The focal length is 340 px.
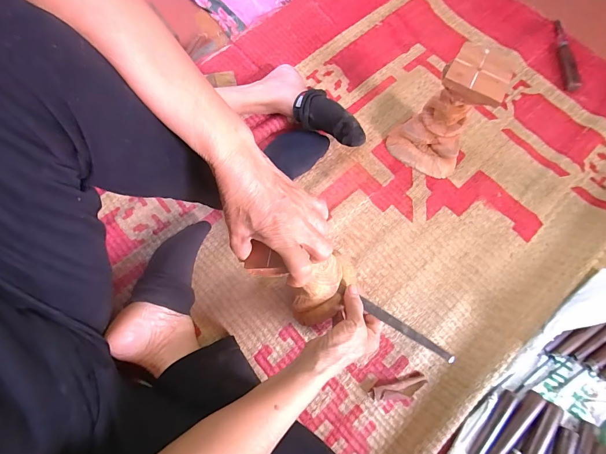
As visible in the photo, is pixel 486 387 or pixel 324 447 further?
pixel 486 387

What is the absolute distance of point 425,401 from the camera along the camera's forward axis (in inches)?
18.84

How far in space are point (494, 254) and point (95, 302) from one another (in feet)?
1.827

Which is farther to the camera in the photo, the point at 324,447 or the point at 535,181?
the point at 535,181

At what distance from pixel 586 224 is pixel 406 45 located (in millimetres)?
447

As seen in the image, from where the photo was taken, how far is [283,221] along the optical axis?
32.1 centimetres

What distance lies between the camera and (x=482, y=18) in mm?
688

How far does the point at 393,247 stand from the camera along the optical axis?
1.795 feet

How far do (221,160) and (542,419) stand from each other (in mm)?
527

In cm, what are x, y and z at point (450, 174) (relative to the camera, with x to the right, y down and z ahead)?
(25.0, -9.0, 58.2)

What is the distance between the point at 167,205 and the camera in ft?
1.817

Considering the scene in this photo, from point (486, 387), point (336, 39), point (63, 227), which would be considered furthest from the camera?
point (336, 39)

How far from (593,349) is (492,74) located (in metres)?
0.408

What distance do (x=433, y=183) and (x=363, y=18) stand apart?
36.7 centimetres

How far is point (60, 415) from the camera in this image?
11.30 inches

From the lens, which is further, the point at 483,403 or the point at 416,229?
the point at 416,229

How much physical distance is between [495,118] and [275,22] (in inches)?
17.88

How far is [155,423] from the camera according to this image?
377mm

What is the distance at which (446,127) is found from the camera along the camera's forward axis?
0.543m

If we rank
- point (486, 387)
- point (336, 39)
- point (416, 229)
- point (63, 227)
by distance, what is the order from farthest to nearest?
1. point (336, 39)
2. point (416, 229)
3. point (486, 387)
4. point (63, 227)

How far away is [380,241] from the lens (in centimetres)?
55.0

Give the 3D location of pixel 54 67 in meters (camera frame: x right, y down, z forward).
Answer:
(-0.143, -0.092, 0.197)

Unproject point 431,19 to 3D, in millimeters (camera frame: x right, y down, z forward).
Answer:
(256, -413, 682)
